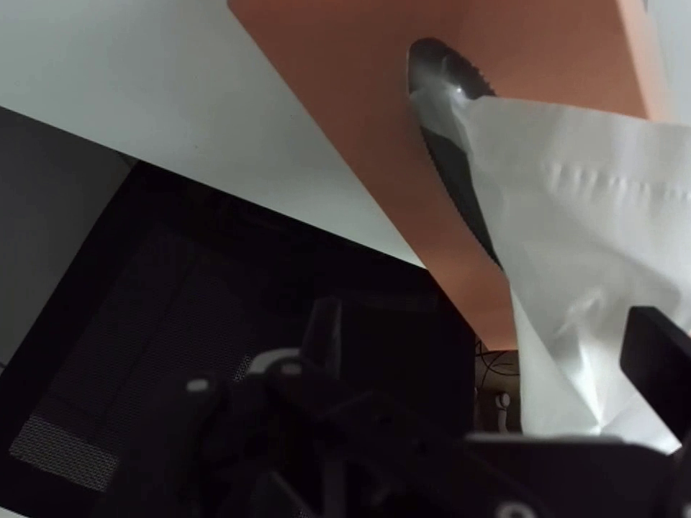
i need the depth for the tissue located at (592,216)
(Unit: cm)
about 14.9 cm
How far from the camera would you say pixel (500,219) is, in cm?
about 17.0 cm
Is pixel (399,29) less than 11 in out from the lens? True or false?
true
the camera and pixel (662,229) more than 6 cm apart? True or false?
true
